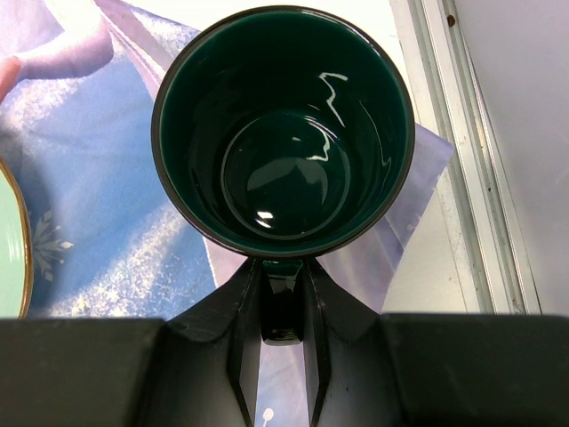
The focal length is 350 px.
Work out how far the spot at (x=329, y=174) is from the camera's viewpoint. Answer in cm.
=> 15.3 cm.
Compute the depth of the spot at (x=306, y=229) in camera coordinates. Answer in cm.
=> 15.3 cm.
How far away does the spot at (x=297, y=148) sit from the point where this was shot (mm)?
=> 154 mm.
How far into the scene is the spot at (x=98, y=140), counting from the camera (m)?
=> 0.195 m.
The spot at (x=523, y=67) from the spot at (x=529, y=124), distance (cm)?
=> 3.3 cm.
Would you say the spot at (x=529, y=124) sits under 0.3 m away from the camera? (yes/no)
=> Yes.
